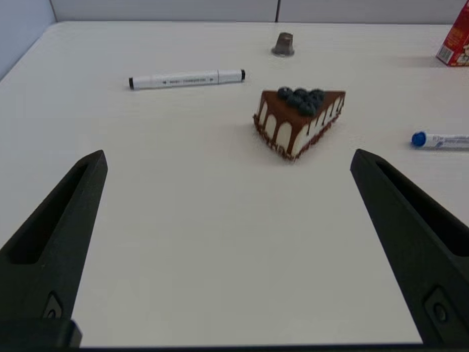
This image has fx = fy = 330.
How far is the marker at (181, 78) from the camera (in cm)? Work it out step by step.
True size ~ 15.2 cm
Edge pixels: (129, 82), (245, 75)
Size in the image = sqrt((245 - 129)**2 + (82 - 75)**2) = 116 px
Distance from the camera = focal length * true size / size in the image = 330 * 15.2 / 116 = 43.2 cm
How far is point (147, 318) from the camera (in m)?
0.21
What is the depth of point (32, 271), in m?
0.07
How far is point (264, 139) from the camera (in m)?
0.35
